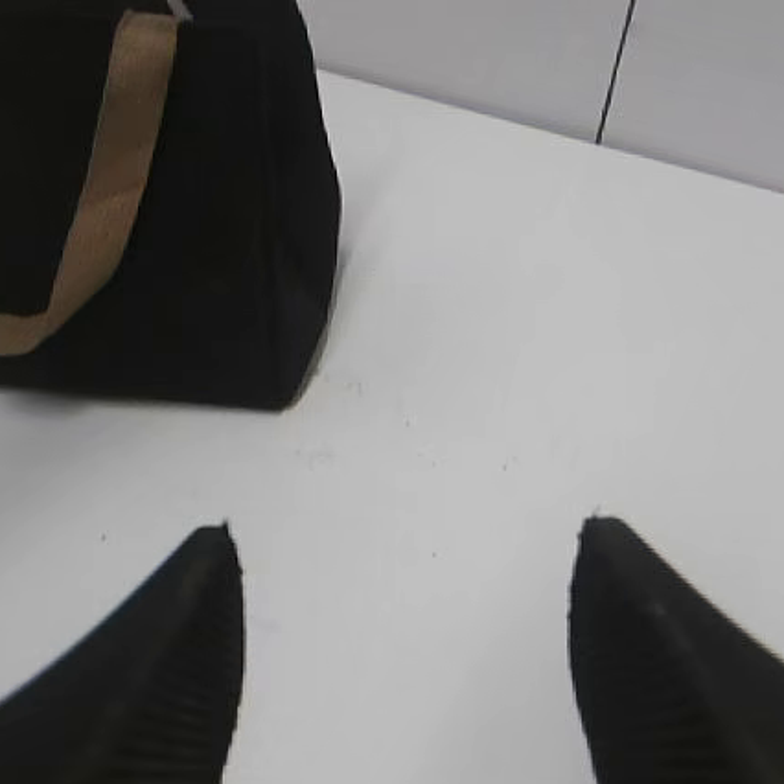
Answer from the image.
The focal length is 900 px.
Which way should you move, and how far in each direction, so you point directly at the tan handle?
left by 113 millimeters, up by 27 millimeters

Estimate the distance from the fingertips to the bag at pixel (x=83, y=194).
337 millimeters

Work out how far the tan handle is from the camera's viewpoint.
383 millimeters

